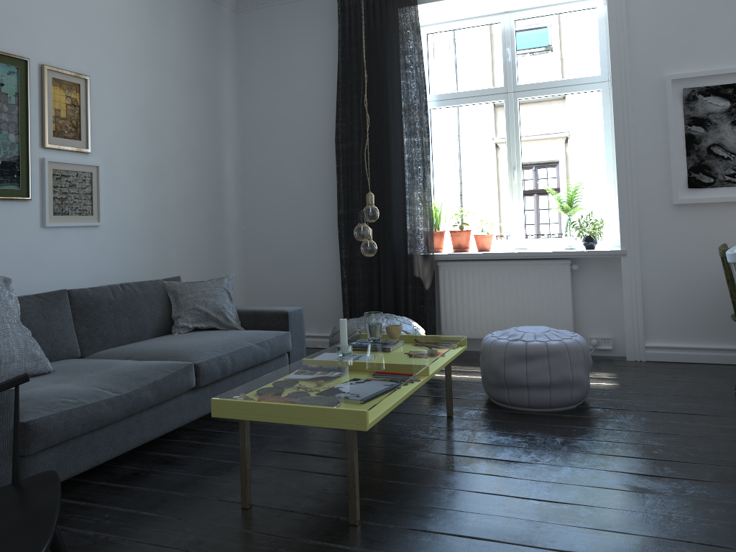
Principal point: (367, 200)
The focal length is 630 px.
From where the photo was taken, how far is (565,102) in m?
5.10

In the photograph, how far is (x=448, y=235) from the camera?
5436 mm

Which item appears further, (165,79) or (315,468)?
(165,79)

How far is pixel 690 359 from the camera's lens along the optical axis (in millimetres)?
4262

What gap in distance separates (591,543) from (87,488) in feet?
6.20

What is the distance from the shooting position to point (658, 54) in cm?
441

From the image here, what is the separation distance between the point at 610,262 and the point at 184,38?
3.67 m

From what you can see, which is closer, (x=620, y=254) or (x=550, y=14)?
(x=620, y=254)

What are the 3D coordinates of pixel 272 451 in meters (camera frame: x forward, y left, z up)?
(2.86, 0.43, -1.13)

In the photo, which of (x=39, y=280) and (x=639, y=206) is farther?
(x=639, y=206)

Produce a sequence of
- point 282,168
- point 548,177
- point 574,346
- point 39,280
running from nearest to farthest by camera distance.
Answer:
1. point 574,346
2. point 39,280
3. point 548,177
4. point 282,168

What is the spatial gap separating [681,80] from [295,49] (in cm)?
305

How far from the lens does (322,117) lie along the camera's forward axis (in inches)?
212

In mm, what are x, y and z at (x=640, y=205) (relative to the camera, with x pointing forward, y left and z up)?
(4424, -1902, -33)

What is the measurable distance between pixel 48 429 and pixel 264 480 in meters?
0.83

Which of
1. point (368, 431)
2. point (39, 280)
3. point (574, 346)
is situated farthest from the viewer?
point (39, 280)

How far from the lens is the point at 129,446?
268cm

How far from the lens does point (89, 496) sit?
2430 millimetres

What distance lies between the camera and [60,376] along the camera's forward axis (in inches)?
111

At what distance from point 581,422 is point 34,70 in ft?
11.7

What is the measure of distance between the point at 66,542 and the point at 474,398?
7.22ft

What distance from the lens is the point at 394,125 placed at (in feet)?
16.3

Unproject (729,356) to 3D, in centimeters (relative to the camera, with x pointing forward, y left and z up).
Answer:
(417, -239, -103)
